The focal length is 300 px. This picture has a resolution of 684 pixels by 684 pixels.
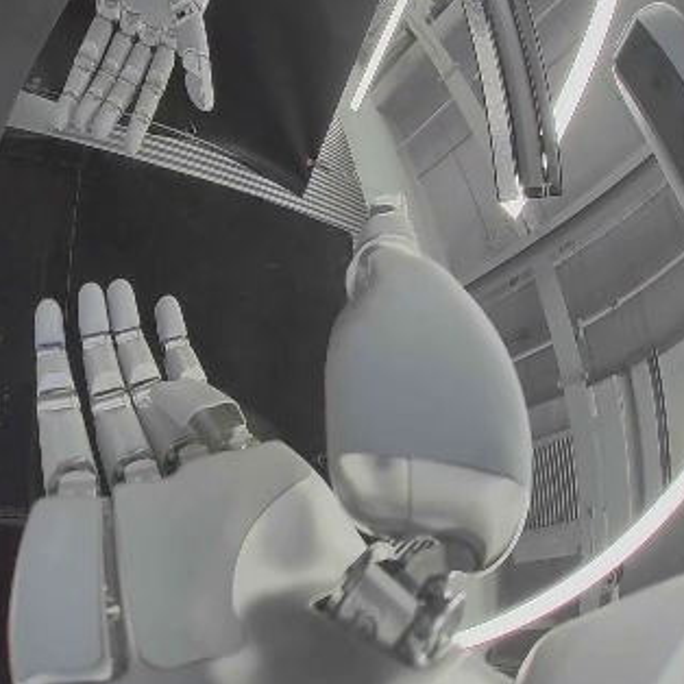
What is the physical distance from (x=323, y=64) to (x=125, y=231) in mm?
790

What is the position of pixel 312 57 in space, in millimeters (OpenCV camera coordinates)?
(-58, -745, 777)

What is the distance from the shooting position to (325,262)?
124.0 cm

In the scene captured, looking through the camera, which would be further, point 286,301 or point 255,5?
point 286,301

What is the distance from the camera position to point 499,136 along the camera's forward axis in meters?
0.449

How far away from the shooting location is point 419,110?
2.398 meters

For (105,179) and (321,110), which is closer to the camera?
(105,179)

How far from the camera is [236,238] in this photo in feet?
2.996

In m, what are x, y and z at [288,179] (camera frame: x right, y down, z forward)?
(-0.218, -0.562, 1.172)

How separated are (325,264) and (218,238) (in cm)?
49.9

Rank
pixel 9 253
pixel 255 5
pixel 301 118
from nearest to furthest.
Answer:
1. pixel 9 253
2. pixel 255 5
3. pixel 301 118

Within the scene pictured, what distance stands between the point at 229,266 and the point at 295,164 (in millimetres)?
508

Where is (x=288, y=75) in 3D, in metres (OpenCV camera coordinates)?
(-0.145, -0.708, 0.795)

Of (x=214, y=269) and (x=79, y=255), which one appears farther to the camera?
(x=214, y=269)

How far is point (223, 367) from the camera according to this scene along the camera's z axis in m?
0.780

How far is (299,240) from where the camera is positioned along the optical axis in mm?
1146

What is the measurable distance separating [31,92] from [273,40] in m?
0.776

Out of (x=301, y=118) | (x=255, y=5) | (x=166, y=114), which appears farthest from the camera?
(x=301, y=118)

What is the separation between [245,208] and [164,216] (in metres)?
0.315

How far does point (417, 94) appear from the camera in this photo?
2.368 metres

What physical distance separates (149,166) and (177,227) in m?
0.194

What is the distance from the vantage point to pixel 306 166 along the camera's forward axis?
3.790 ft

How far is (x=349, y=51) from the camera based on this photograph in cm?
80.8
